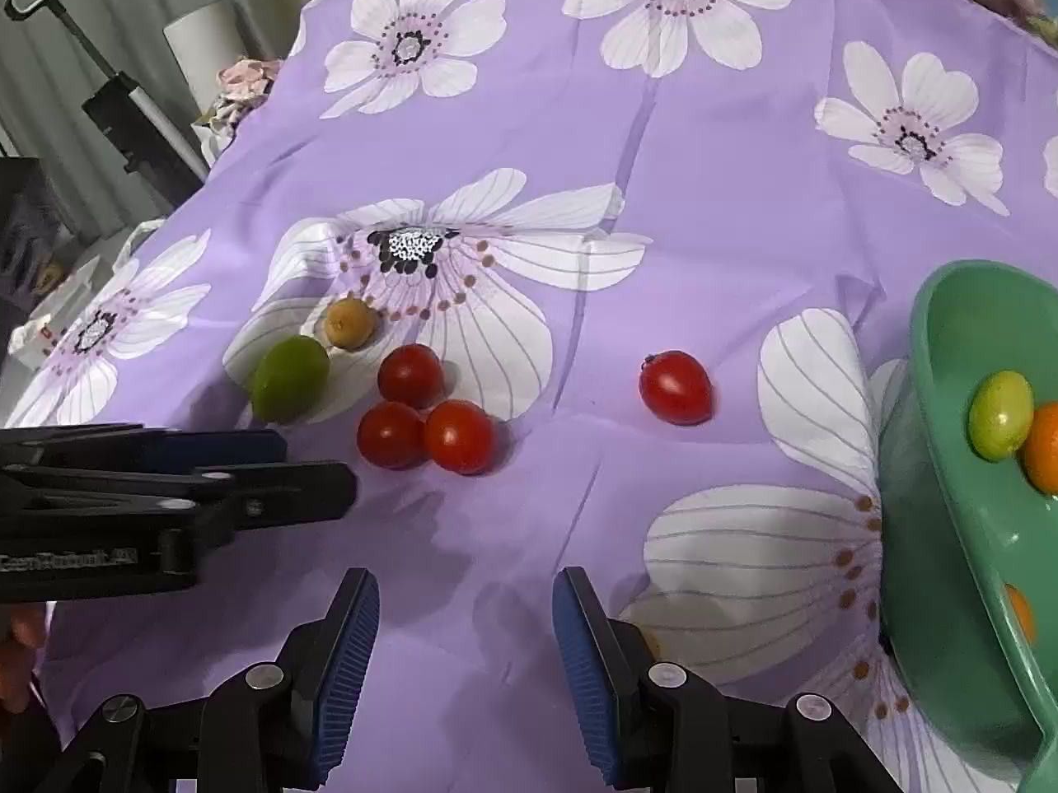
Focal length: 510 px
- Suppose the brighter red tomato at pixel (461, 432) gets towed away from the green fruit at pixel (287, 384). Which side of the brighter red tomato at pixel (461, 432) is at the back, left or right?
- left
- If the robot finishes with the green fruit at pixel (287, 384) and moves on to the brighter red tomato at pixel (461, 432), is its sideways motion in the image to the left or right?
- right
